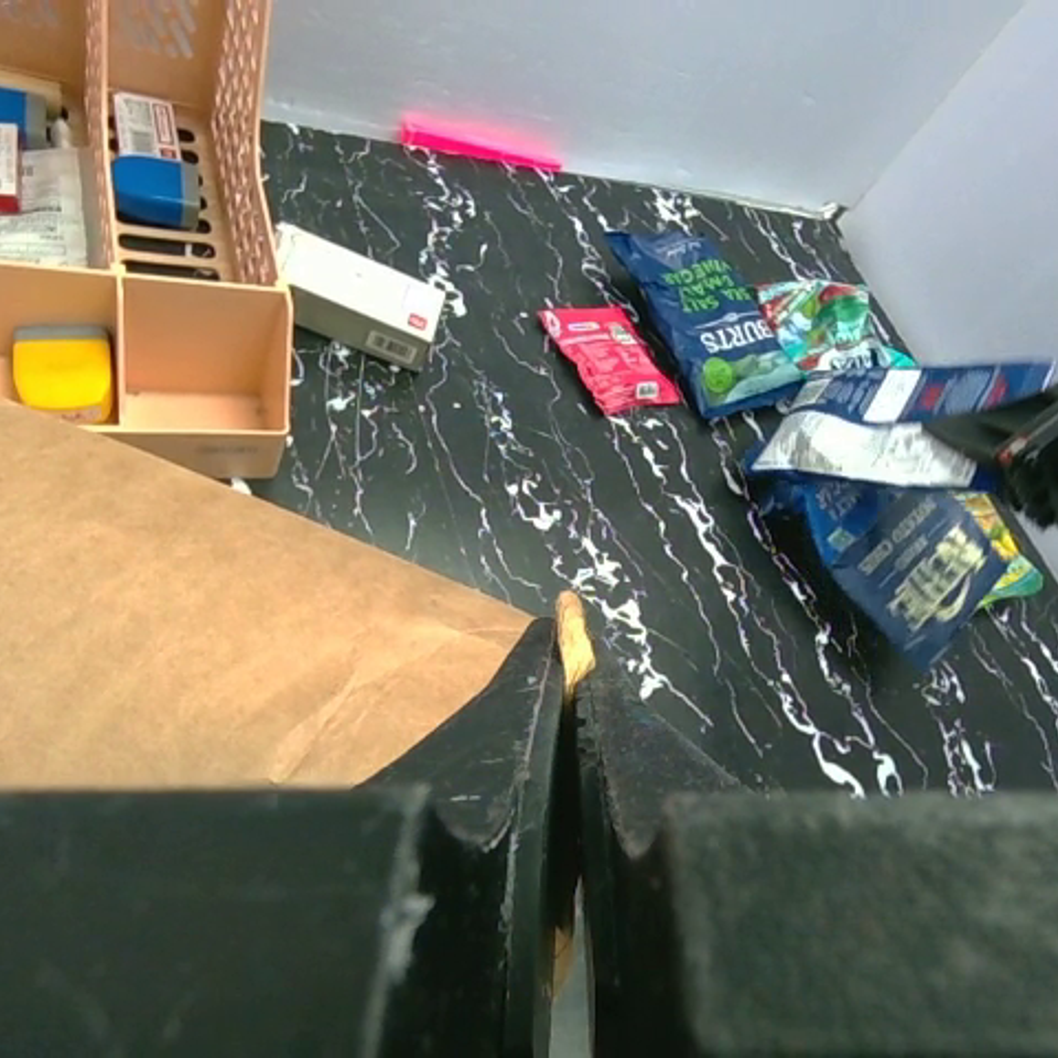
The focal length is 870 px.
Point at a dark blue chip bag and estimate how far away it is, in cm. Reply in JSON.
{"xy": [706, 314], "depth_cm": 73.5}
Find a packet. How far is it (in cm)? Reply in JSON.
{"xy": [598, 340], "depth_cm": 69.1}
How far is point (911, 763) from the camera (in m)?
0.60
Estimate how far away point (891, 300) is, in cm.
100.6
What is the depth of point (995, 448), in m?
0.53
